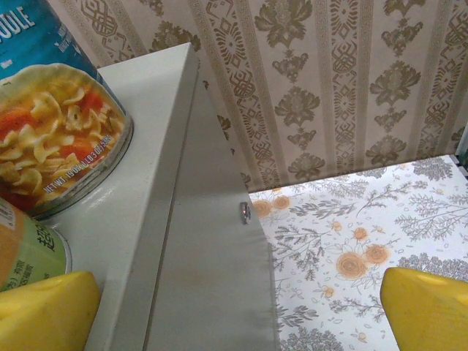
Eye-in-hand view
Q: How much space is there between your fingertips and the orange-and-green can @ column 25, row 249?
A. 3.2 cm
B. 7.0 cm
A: B. 7.0 cm
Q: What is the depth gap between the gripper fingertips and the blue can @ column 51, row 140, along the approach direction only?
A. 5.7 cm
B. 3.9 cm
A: B. 3.9 cm
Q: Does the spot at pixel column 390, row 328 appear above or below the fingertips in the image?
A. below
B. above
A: A. below
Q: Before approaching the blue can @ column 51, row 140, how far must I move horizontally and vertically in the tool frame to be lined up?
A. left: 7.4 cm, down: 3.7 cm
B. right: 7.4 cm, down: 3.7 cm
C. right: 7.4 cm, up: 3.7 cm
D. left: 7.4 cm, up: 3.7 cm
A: D. left: 7.4 cm, up: 3.7 cm
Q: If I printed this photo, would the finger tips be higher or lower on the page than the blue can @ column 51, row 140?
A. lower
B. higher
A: A. lower
